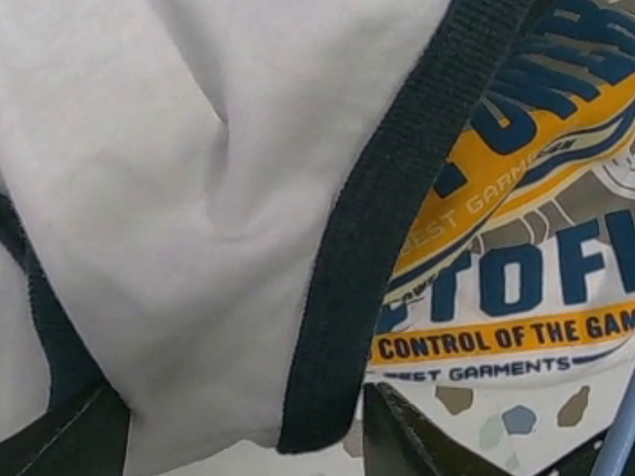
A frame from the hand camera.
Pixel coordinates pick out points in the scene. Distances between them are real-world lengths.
Straight-line distance, the point at (192, 190) to the point at (601, 386): 226 millimetres.
The depth at the point at (192, 190) is 113 millimetres.
As the crow flies, the point at (208, 74) to the point at (311, 267) is 35 millimetres.
Seen from the camera, the point at (581, 262) lies at a depth of 226 millimetres.
